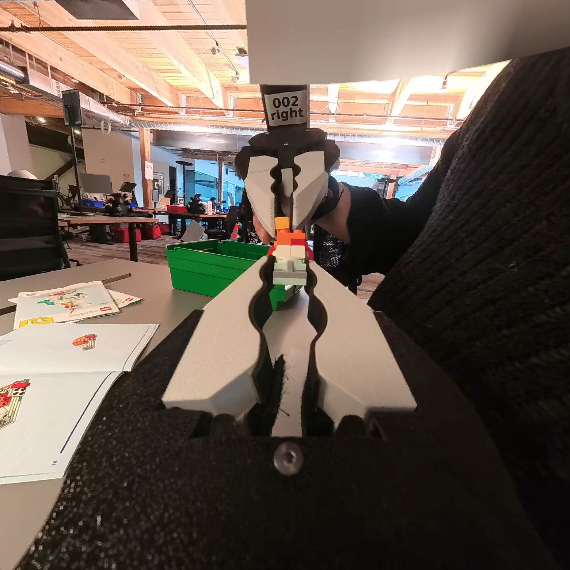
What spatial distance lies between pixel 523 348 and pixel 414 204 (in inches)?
10.11

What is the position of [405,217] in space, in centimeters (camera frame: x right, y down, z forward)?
(16.0, -8.9, 32.6)

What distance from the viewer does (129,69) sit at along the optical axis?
4473 mm

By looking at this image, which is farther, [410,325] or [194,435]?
[410,325]

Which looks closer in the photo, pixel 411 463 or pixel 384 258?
pixel 411 463

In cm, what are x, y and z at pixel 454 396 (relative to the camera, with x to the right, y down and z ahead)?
(4.5, 3.0, 6.5)

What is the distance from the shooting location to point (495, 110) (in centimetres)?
18.0

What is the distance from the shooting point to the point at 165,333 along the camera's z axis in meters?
0.38

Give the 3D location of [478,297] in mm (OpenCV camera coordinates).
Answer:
(118, 8, 150)

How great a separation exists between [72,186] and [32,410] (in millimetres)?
5524

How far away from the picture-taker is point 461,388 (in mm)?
150

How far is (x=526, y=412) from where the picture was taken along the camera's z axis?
0.381 ft

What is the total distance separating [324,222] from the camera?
30.6cm

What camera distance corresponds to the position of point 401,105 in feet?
14.98

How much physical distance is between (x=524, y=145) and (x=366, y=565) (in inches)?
8.64

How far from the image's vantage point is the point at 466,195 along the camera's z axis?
186 millimetres

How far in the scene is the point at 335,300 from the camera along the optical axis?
0.330ft

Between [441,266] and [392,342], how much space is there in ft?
0.44

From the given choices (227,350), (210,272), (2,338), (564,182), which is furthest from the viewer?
(210,272)

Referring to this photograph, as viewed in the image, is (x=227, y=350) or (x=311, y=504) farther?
(x=227, y=350)

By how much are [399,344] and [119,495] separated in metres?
0.08

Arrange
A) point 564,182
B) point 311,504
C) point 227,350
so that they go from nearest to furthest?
point 311,504 < point 227,350 < point 564,182

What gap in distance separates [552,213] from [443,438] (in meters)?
0.14
